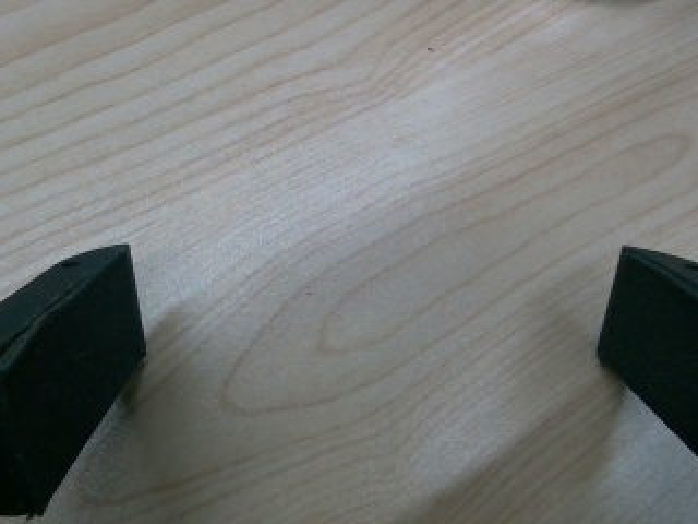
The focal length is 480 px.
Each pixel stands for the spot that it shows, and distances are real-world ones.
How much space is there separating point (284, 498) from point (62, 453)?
39 millimetres

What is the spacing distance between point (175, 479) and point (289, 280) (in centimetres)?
4.3

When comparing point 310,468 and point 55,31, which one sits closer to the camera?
point 310,468

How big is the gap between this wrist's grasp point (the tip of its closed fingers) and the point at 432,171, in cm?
2.8

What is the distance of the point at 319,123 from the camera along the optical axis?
11.9 cm

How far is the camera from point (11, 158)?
0.112m

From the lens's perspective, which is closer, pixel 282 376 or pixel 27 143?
pixel 282 376

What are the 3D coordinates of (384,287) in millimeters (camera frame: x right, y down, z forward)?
(8, 5, 101)

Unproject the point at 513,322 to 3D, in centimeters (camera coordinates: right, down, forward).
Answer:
(3.4, 1.2, 9.9)

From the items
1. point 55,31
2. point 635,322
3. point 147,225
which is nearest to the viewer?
point 635,322

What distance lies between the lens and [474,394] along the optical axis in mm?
93

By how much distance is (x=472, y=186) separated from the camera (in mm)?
112

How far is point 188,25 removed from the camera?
5.18 inches

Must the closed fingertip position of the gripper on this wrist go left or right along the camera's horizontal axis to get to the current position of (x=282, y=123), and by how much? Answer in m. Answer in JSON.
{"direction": "left", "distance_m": 0.022}

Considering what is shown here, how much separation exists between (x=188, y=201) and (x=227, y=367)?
40 mm

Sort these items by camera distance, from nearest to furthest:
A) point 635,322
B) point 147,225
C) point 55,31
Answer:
point 635,322
point 147,225
point 55,31

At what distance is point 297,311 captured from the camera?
98 mm

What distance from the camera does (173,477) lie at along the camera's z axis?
85 mm

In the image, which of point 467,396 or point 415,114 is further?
point 415,114

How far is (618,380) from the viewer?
9.5cm

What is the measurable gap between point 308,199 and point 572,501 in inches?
3.12

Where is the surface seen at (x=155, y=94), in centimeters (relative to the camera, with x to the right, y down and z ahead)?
(-5.0, -4.3, 12.1)

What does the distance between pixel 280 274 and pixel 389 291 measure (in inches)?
0.93

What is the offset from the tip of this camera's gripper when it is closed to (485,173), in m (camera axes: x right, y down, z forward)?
(0.027, -0.023, 0.002)

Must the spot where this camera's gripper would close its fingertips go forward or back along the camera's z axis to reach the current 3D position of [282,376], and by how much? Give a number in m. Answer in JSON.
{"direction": "back", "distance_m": 0.019}

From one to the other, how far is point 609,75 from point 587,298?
2.60 inches

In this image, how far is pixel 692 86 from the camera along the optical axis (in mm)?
128
